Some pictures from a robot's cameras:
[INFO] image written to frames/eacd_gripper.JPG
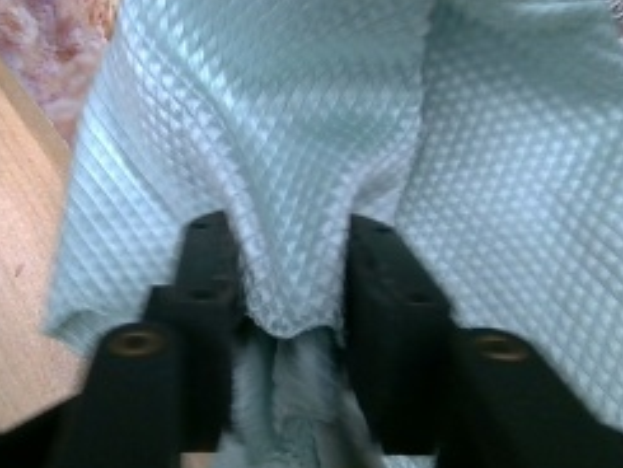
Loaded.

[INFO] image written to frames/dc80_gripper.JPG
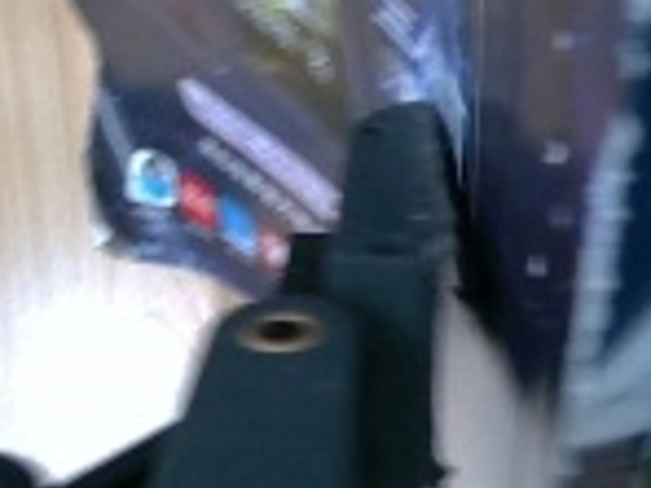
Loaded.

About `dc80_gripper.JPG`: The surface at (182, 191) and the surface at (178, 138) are 1.8 cm apart.
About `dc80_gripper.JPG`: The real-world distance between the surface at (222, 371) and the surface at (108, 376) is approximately 20.5 cm.
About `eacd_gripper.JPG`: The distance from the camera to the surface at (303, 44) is 10.2 cm.
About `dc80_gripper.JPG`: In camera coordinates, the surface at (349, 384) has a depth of 6.6 cm.
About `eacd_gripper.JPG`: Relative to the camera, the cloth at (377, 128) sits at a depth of 10.5 cm.
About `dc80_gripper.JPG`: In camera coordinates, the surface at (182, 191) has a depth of 24.9 cm.
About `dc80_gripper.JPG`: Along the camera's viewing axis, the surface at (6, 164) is 30.1 cm out.
